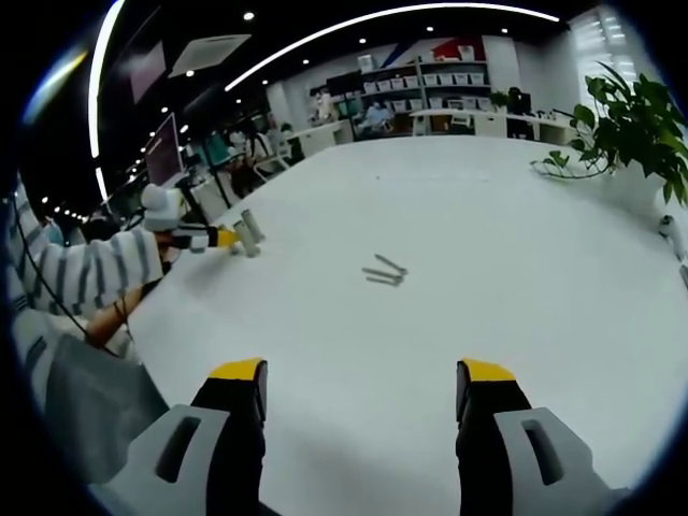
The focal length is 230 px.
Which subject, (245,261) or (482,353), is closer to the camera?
(482,353)

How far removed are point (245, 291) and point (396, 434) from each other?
0.261m

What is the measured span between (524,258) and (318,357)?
255 mm

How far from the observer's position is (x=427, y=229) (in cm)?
31.0

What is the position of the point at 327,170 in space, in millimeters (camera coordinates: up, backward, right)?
(300, -691, -89)

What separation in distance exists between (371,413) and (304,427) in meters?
0.054

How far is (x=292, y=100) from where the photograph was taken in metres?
4.740

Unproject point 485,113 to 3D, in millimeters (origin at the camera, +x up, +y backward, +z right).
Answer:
(1750, -1911, 1523)

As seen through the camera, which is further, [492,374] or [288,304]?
[288,304]

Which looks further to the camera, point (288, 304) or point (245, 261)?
point (245, 261)

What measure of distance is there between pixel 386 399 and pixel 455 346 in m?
0.071

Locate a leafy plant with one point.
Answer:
[622, 128]

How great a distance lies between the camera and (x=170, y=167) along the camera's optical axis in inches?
21.61

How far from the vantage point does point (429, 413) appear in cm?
13.3

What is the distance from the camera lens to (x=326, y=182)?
1.928 ft

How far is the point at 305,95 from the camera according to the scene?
455.9 cm

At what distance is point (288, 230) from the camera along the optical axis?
40.7 cm

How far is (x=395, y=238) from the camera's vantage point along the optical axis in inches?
12.23
